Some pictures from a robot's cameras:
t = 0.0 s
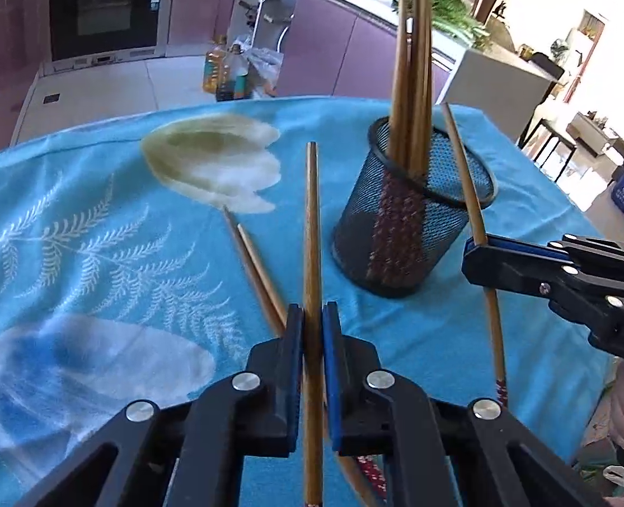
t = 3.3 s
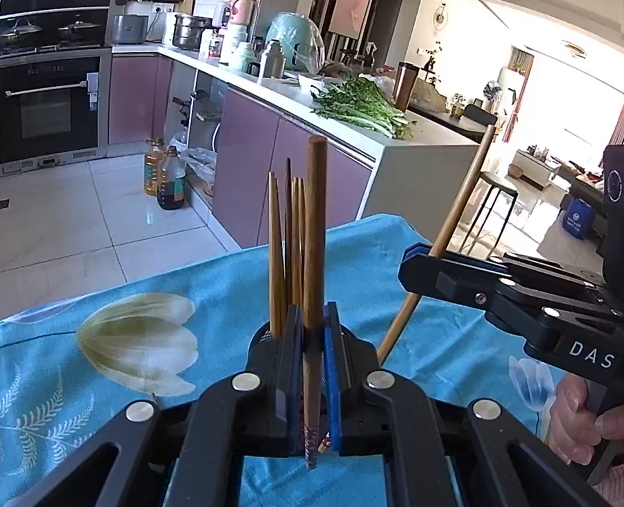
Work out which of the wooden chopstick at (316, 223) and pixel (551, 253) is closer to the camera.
the wooden chopstick at (316, 223)
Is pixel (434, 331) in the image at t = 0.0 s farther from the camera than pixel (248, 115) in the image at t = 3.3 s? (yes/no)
no
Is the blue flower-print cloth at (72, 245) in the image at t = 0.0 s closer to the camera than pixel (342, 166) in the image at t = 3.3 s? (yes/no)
yes
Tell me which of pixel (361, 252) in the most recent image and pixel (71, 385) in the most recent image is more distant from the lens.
pixel (361, 252) in the most recent image
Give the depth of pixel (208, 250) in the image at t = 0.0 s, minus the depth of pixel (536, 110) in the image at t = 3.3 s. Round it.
-171 in
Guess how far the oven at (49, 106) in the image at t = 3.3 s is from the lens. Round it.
roughly 61 in
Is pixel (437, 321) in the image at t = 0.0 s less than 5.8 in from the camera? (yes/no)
no
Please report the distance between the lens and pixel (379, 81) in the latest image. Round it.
roughly 46 in
